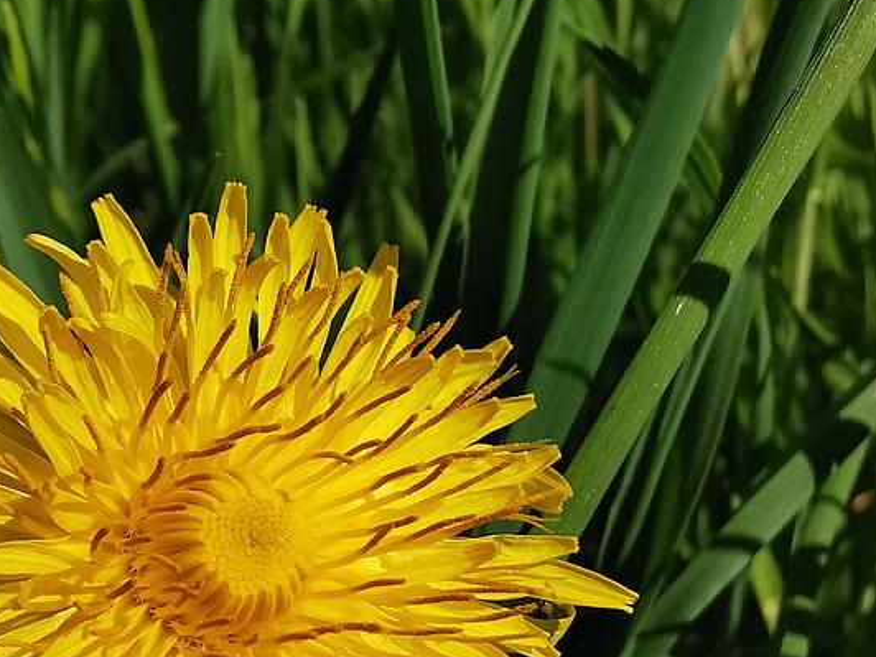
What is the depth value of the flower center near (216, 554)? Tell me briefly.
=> The flower center near (216, 554) sits about 9.7 centimeters away.
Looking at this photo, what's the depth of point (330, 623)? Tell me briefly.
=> Roughly 9.8 centimeters from the viewpoint.
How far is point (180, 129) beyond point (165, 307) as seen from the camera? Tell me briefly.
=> Point (180, 129) sits 4.1 centimeters further back.
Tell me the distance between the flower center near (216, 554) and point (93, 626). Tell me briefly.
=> approx 0.9 centimeters
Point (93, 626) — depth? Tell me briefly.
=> The depth is 9.3 centimeters.
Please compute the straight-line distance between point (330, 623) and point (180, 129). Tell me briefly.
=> Roughly 5.4 centimeters in a straight line.
